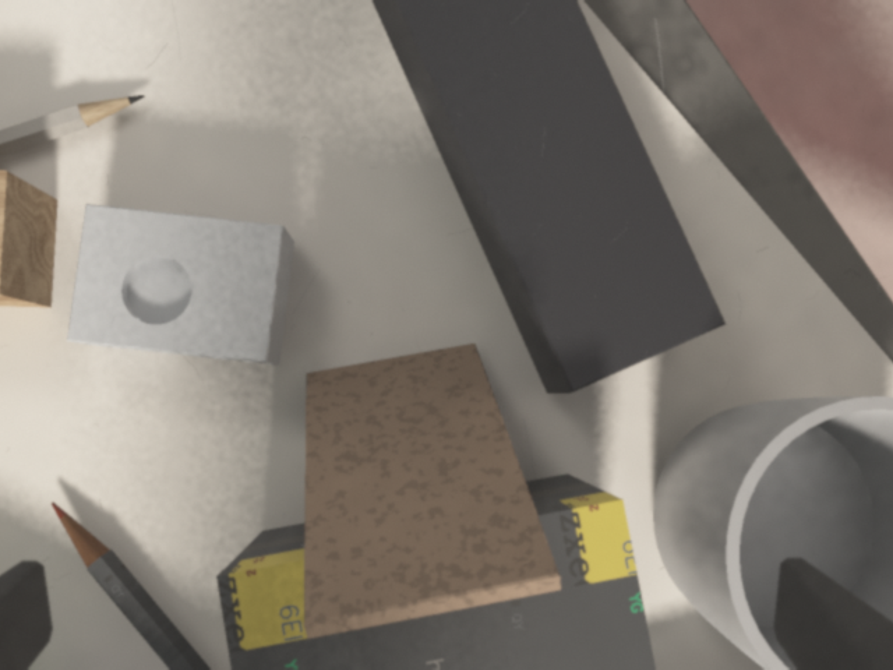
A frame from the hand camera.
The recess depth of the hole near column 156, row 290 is 0.5 cm.
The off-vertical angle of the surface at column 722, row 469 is 1 deg.
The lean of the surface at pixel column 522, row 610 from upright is 90 deg.
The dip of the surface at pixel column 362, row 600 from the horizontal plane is 57 deg.
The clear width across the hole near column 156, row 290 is 2.2 cm.
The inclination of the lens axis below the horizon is 85 deg.
